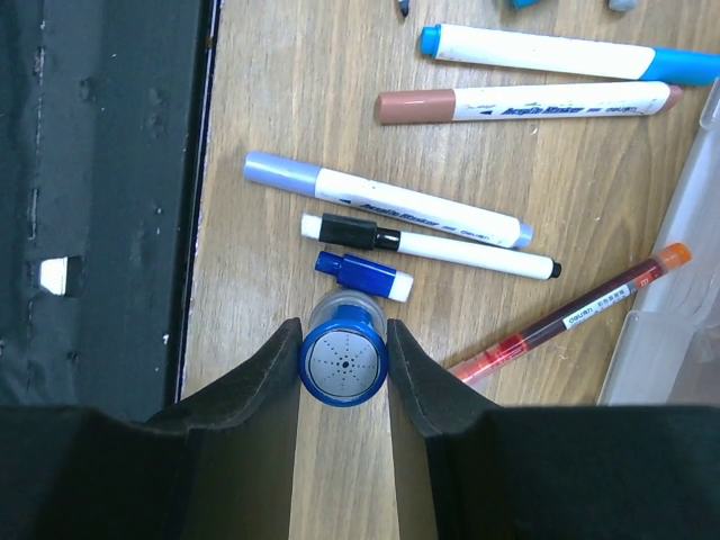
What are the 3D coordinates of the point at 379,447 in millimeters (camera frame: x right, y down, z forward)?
(1, 13, 32)

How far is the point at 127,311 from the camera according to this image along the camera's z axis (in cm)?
19.7

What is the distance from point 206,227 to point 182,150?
34 mm

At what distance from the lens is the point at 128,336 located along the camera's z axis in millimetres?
198

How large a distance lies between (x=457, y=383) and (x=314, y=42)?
0.507 ft

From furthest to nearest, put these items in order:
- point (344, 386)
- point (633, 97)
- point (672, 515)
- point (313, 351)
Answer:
1. point (633, 97)
2. point (313, 351)
3. point (344, 386)
4. point (672, 515)

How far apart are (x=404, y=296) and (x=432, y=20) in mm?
116

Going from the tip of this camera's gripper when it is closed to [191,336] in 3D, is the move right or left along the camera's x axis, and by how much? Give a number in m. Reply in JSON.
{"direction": "left", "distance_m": 0.071}

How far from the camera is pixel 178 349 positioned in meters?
0.200

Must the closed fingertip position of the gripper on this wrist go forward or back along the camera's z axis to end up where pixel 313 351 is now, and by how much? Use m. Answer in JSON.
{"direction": "back", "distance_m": 0.032}

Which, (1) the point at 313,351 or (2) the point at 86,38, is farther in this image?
(2) the point at 86,38

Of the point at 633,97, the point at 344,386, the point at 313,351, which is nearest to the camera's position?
the point at 344,386

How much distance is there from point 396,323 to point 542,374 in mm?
99

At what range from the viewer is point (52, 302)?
194mm

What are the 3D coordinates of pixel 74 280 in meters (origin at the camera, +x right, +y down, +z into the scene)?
(-0.128, 0.004, 0.194)

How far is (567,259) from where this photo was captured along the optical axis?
196 millimetres

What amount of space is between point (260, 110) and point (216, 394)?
138 millimetres

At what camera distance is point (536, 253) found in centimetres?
19.5

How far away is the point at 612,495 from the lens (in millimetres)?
31

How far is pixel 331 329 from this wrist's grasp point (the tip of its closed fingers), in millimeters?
29

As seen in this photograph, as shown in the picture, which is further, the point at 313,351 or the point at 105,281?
the point at 105,281

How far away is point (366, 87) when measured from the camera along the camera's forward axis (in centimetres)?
18.5

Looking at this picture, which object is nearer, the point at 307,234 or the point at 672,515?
the point at 672,515

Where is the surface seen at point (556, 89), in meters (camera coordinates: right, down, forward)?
(0.079, -0.074, 0.178)

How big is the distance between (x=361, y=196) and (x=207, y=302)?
83mm

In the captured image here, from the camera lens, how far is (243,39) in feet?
0.596

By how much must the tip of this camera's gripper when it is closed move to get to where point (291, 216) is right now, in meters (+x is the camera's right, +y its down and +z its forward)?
(-0.025, -0.044, 0.043)
